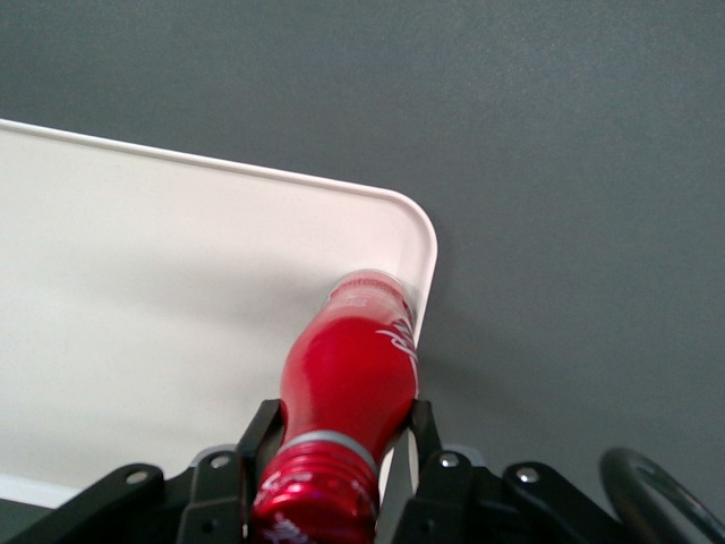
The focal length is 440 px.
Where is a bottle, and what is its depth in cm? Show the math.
Pixel: (349, 380)
Endpoints: (281, 399), (403, 427)
Span in pixels = √((403 - 281)² + (427 - 399)²) = 125 px
Physical span ≈ 3.8 cm
Distance from the camera = focal length · physical span / span in pixels = 440 · 3.8 / 125 = 13.4 cm
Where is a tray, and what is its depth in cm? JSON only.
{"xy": [148, 319], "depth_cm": 28.1}
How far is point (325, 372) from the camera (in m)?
0.134
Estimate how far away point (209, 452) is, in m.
0.112
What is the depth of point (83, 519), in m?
0.089
